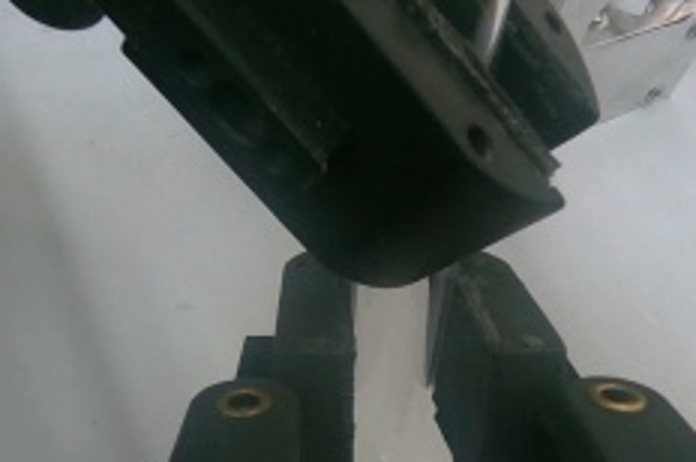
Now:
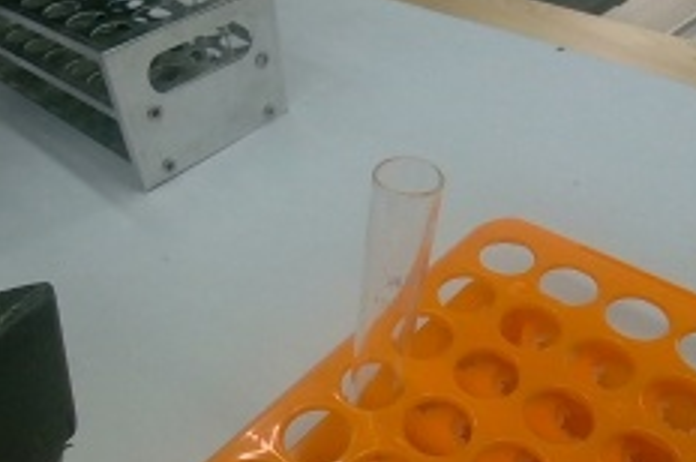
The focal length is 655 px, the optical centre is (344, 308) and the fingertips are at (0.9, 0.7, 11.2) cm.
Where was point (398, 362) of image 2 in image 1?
out of view
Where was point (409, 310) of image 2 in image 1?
out of view
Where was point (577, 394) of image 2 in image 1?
out of view
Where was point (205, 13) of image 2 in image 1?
out of view
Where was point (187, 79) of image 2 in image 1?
[618, 35]
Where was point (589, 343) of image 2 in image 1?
out of view
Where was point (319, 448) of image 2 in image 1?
out of view
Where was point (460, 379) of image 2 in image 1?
out of view
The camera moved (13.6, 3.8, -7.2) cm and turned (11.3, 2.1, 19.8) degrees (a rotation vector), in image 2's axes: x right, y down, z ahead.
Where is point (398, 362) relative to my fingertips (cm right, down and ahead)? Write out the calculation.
Match in image 1: out of view, so can't triangulate
Depth by eye ≈ 17.1 cm
Right of the camera = (x - centre x) × depth / focal length = (398 - 344) × 17.1 / 655 = 1.4 cm
Down from the camera = (y - centre y) × depth / focal length = (362 - 308) × 17.1 / 655 = 1.4 cm
From the fingertips = (right, down, depth) - fingertips = (1.4, 1.4, 17.1) - (0.9, 0.7, 11.2) = (0.5, 0.7, 5.9) cm
Would the fingertips close on that exact spot? no
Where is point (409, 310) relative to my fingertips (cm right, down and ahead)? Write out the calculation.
Match in image 1: out of view, so can't triangulate
Depth by eye ≈ 15.4 cm
Right of the camera = (x - centre x) × depth / focal length = (409 - 344) × 15.4 / 655 = 1.5 cm
Down from the camera = (y - centre y) × depth / focal length = (310 - 308) × 15.4 / 655 = 0.0 cm
From the fingertips = (right, down, depth) - fingertips = (1.5, 0.0, 15.4) - (0.9, 0.7, 11.2) = (0.6, -0.7, 4.2) cm
Would the fingertips close on that exact spot? no
